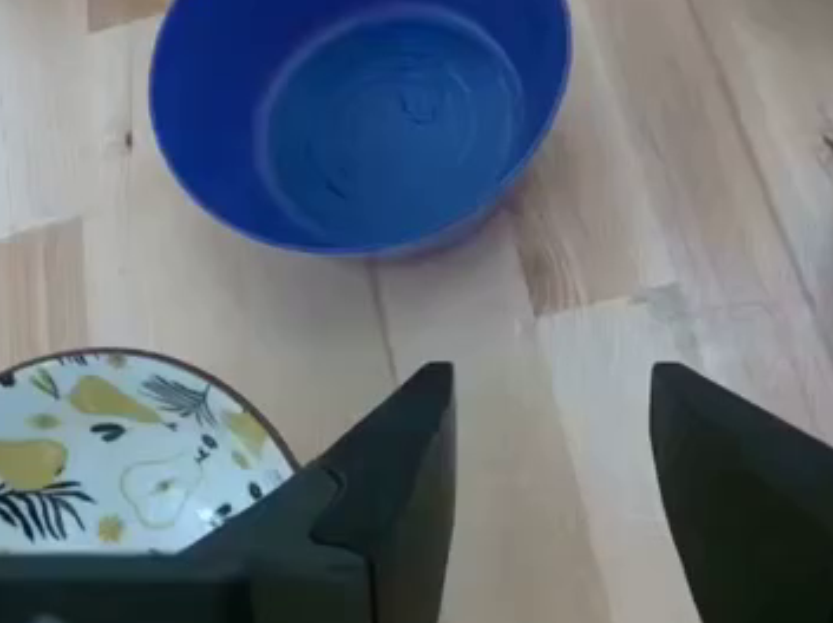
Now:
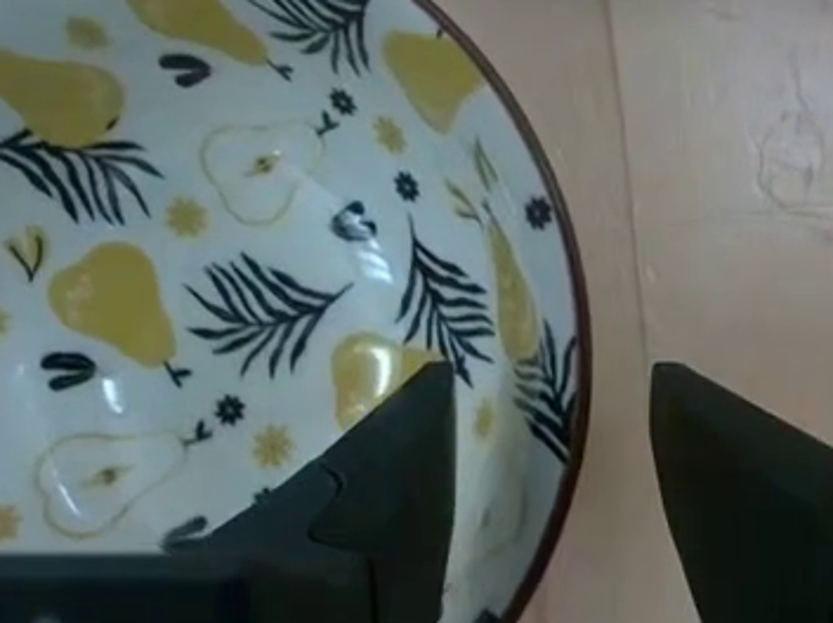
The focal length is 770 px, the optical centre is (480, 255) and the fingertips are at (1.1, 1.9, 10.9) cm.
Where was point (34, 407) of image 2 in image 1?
out of view
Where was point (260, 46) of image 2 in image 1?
[155, 414]
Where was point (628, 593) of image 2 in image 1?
out of view
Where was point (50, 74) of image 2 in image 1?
[20, 449]
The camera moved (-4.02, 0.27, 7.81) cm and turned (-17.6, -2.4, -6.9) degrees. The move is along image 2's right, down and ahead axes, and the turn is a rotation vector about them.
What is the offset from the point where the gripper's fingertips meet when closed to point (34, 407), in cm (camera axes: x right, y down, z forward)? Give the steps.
Same point in image 1: out of view, so can't triangulate
Depth by eye ≈ 13.1 cm
Right of the camera = (x - centre x) * depth / focal length = (34 - 480) * 13.1 / 770 = -7.6 cm
Down from the camera = (y - centre y) * depth / focal length = (407 - 255) * 13.1 / 770 = 2.6 cm
Offset = (right, down, depth) - fingertips = (-7.6, 2.6, 13.1) - (1.1, 1.9, 10.9) = (-8.7, 0.7, 2.2) cm
If I closed now, would that point be between the fingertips? no
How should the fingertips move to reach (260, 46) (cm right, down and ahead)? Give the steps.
Same point in image 1: (155, 414)
Lens distortion: small
With the camera's turn undone = (155, 414) rotated by (17.6, 2.4, 6.9) degrees = (193, 138)
Parallax in y = 138 - 46 = 92 px
Pixels from centre = 138 - 255 = -117 px
Depth = (focal length * move down - pixels from centre * move ahead) / parallax = (770 * 0.27 - (-117) * 7.81) / 92 = (207.9 - (-913.77)) / 92 = 1121.67 / 92 = 12.2 cm
Right of the camera = (x - centre x) * depth / focal length = (260 - 480) * 12.2 / 770 = -3.5 cm
Down from the camera = (y - centre y) * depth / focal length = (46 - 255) * 12.2 / 770 = -3.3 cm
Offset = (right, down, depth) - fingertips = (-3.5, -3.3, 12.2) - (1.1, 1.9, 10.9) = (-4.6, -5.2, 1.3) cm
If I closed now, would that point be between the fingertips? no
